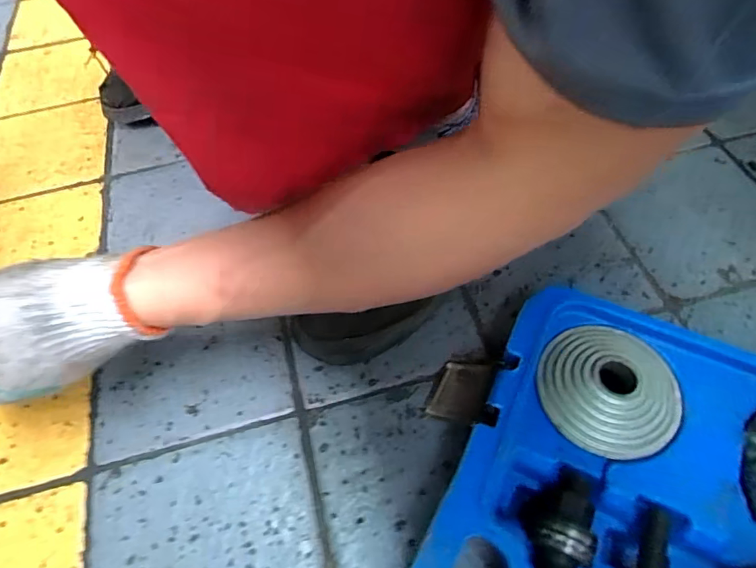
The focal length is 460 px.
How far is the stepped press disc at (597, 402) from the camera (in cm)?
29.7
